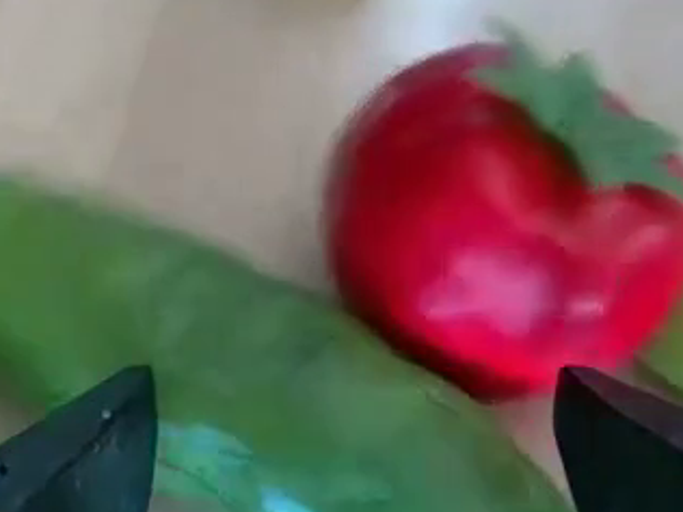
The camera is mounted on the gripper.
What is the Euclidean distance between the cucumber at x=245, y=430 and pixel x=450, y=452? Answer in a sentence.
The distance from the cucumber at x=245, y=430 to pixel x=450, y=452 is 3.3 cm.

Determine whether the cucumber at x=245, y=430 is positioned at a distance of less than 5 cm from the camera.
No.

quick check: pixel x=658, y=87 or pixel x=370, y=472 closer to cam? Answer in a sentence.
Between pixel x=658, y=87 and pixel x=370, y=472, the one more in the foreground is pixel x=370, y=472.

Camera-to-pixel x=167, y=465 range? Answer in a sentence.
Pixel x=167, y=465 sits 11.6 cm from the camera.

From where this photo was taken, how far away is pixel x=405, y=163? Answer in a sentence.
Along the camera's viewing axis, pixel x=405, y=163 is 12.7 cm out.

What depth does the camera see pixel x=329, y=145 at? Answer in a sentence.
Along the camera's viewing axis, pixel x=329, y=145 is 19.3 cm out.

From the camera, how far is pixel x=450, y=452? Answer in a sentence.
The camera is separated from pixel x=450, y=452 by 11.4 cm.

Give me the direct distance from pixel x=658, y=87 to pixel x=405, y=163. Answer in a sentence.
The estimated distance from pixel x=405, y=163 to pixel x=658, y=87 is 13.0 cm.

